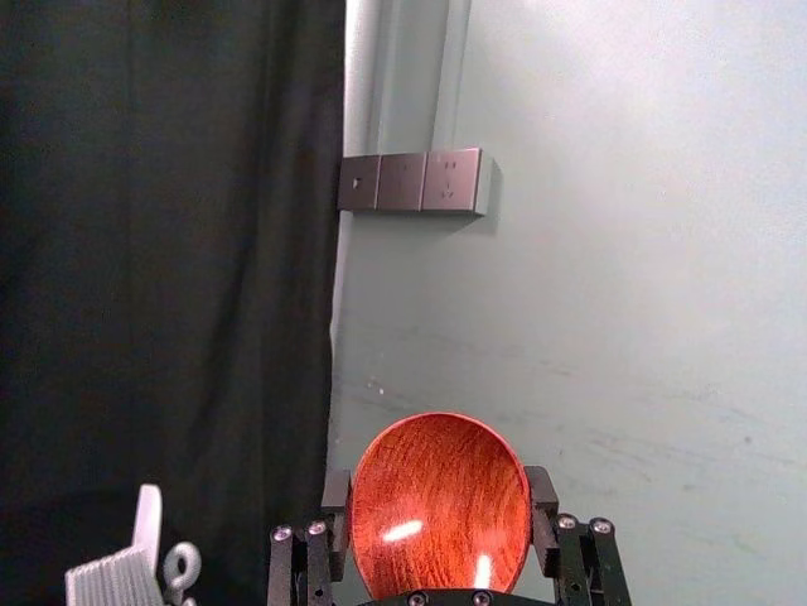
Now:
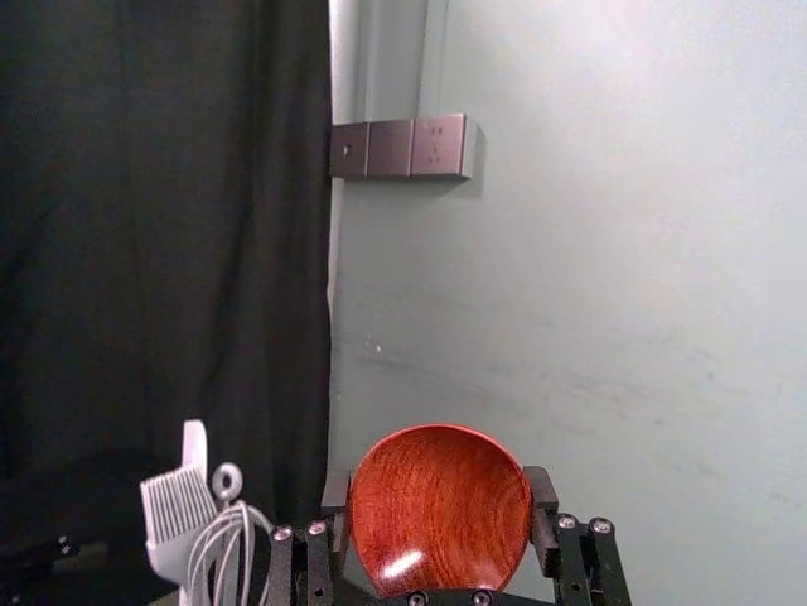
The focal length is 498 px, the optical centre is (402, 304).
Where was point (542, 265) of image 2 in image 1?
[560, 309]
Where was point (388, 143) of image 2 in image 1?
[400, 176]
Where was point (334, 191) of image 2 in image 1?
[342, 224]
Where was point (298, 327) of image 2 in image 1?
[297, 365]
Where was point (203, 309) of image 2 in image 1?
[198, 343]
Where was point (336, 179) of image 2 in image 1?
[344, 213]
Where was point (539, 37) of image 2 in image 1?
[559, 71]
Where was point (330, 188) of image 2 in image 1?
[338, 222]
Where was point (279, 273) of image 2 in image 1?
[280, 307]
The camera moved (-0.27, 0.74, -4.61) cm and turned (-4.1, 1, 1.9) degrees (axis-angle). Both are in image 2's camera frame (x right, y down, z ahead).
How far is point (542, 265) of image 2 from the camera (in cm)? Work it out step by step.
Same point in image 1: (560, 309)
Lens distortion: small
With the camera's turn undone = (560, 309) rotated by (4.1, -1, -1.9) degrees = (550, 268)
Parallax in x = 550 − 542 = 8 px, too small to triangulate
Depth ≈ 69.4 cm
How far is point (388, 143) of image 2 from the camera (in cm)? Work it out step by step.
Same point in image 1: (400, 176)
Lens distortion: small
With the camera's turn undone = (400, 176) rotated by (4.1, -1, -1.9) degrees = (386, 137)
Parallax in y = 137 − 143 = -6 px, too small to triangulate
Depth ≈ 77.5 cm
